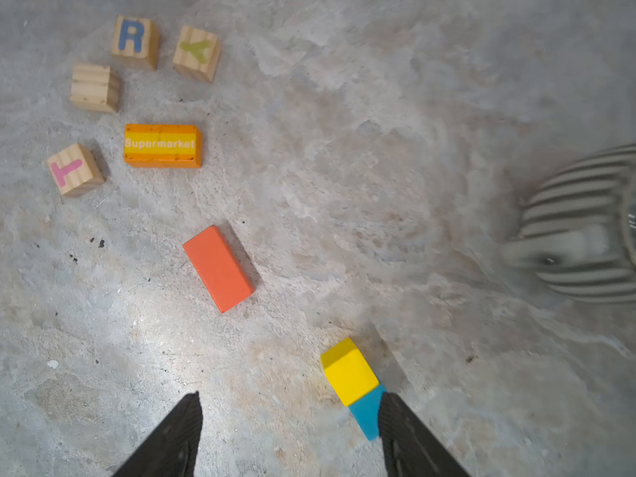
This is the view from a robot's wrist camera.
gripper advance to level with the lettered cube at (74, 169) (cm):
16
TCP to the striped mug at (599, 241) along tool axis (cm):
8
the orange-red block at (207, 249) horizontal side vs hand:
left
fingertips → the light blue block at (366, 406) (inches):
5
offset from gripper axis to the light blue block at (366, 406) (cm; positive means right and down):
[+6, +9]
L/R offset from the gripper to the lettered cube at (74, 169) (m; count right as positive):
-0.17
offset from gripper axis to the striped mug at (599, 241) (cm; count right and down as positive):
[+18, -3]
